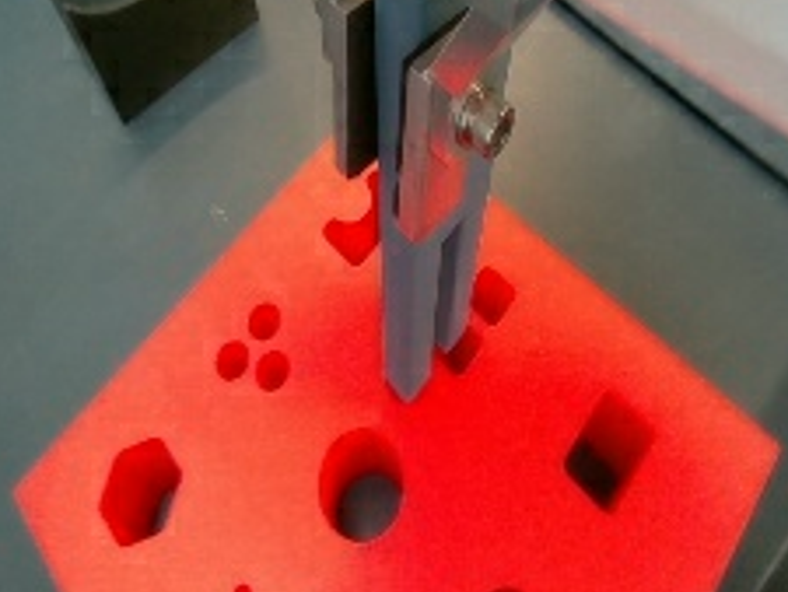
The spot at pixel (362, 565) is 50 millimeters above the table.
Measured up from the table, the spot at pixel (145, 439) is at 50 millimeters.
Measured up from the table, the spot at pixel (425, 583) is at 50 millimeters.
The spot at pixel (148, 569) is 50 millimeters above the table.
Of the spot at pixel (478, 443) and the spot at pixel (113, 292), the spot at pixel (113, 292) is lower.
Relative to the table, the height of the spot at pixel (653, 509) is 50 millimeters.
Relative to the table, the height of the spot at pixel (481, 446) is 50 millimeters.
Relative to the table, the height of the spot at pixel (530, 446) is 50 millimeters.
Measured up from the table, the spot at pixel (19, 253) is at 0 millimeters.
